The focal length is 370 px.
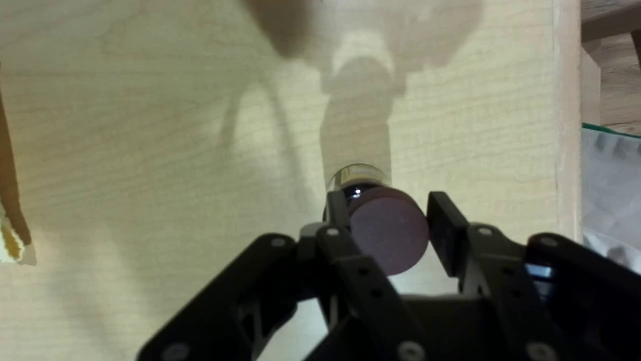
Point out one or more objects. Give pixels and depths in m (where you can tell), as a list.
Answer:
- bottle (361, 176)
- lid (388, 234): 0.158 m

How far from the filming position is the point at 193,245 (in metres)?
0.28

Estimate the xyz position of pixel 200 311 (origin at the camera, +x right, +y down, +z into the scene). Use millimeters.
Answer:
(-30, 31, 89)

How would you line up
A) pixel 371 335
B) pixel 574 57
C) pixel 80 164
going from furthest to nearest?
pixel 80 164 → pixel 574 57 → pixel 371 335

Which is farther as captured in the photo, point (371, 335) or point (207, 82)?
point (207, 82)

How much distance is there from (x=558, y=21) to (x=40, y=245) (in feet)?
1.33

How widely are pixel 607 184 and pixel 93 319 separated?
48.6 centimetres

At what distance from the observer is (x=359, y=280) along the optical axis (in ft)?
0.31

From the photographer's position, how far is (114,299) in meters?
0.29

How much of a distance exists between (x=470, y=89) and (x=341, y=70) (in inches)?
3.47

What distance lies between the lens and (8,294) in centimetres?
29.7

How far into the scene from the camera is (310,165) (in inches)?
10.38

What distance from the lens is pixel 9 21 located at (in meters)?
0.25

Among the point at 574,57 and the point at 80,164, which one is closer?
the point at 574,57

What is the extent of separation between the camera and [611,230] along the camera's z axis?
13.58 inches

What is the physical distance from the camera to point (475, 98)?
0.25 meters

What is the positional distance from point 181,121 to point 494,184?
0.23m

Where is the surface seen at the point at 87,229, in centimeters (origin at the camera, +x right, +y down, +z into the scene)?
(-18.0, 3.7, 28.1)
